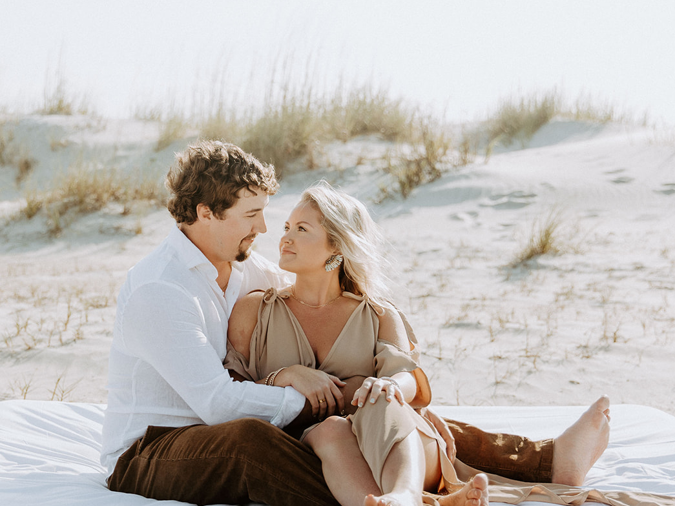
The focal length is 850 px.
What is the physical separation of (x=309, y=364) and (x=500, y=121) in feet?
44.7

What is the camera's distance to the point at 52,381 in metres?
5.34

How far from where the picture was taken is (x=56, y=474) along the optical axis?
10.4ft

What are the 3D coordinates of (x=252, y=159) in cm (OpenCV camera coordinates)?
(-31, -34, 309)

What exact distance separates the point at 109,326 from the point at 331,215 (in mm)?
3695

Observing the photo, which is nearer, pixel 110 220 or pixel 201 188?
pixel 201 188

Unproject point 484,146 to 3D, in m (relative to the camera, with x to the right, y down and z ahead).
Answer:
(2.70, -1.96, 15.71)

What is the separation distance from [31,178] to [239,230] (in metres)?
11.0

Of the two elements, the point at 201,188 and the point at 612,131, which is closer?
the point at 201,188

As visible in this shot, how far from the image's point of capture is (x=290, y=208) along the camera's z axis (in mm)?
11246

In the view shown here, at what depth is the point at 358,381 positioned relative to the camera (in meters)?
3.08

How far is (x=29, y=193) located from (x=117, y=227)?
1.52 metres

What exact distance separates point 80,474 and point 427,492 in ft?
4.41

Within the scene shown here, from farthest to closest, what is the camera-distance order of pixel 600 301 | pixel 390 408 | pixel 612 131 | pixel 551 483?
pixel 612 131 → pixel 600 301 → pixel 551 483 → pixel 390 408

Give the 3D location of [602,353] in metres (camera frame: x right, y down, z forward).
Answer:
(1.83, 0.69, 5.91)

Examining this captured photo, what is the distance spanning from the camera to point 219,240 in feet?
10.0

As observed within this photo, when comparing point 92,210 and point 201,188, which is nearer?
point 201,188

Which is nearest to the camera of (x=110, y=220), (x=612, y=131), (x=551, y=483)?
(x=551, y=483)

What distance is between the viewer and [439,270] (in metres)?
8.48

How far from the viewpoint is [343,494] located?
263cm

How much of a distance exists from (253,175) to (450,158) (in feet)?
29.8

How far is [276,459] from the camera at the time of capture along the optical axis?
2.69 m

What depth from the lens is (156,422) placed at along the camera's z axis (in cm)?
302
